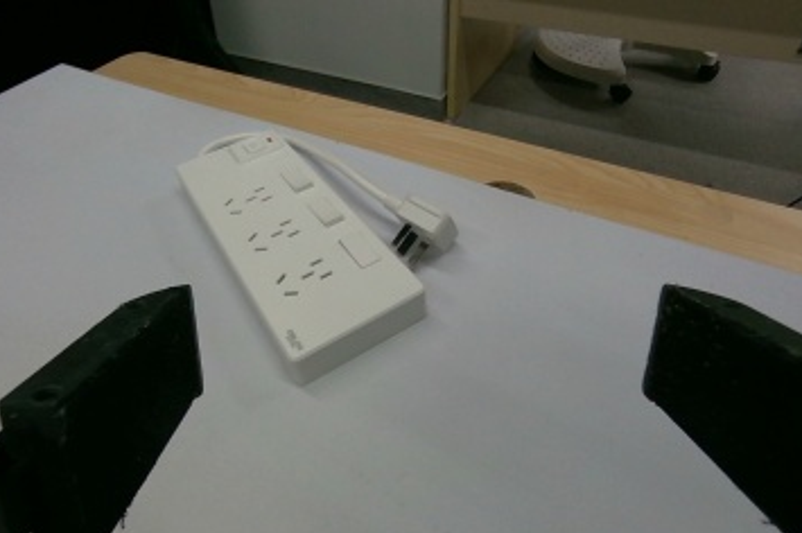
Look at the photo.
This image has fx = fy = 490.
The real width of the white power strip is roughly 8.5 cm.
